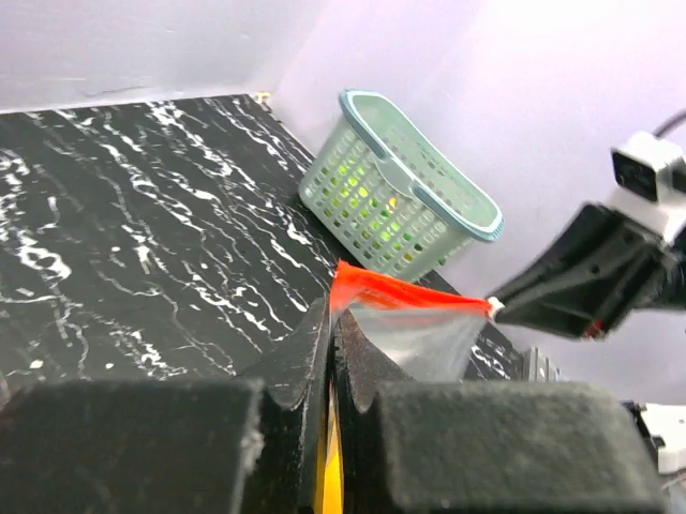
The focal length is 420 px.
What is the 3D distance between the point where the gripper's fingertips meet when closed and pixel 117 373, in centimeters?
26.1

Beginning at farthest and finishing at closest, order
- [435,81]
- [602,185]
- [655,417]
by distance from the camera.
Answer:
[435,81]
[602,185]
[655,417]

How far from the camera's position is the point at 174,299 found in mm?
410

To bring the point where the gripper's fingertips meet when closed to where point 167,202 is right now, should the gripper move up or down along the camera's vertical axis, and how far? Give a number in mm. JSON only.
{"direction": "up", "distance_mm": 85}

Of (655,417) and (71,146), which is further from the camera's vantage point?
(655,417)

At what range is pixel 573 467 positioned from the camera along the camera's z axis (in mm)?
30

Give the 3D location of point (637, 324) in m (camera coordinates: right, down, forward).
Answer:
(0.537, 0.116, 0.737)

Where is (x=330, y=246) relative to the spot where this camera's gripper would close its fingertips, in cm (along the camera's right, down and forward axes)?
(-0.5, -3.8, 48.8)

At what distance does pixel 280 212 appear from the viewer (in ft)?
2.022

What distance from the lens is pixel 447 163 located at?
696mm

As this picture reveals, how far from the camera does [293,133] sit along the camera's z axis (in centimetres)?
82.1

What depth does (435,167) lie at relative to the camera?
706mm

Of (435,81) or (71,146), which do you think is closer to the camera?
(71,146)

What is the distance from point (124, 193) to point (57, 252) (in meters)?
0.114

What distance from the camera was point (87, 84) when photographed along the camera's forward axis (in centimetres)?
50.3

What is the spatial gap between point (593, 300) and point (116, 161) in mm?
507

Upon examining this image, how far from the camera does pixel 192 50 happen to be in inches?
24.21

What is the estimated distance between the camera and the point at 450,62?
2.382 feet

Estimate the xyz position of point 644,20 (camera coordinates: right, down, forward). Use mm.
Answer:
(446, -344, 598)

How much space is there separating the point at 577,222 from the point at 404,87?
52.0 cm

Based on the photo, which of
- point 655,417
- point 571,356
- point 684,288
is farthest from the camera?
point 571,356

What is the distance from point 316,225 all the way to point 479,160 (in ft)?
1.095

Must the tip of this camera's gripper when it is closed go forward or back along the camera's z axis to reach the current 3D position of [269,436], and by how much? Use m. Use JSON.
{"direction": "back", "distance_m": 0.106}

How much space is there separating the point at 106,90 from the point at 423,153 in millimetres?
479

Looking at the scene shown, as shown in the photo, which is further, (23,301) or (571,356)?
(571,356)

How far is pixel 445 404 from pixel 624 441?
0.013 m

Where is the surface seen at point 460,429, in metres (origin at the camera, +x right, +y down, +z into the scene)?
(0.009, 0.013, 0.031)
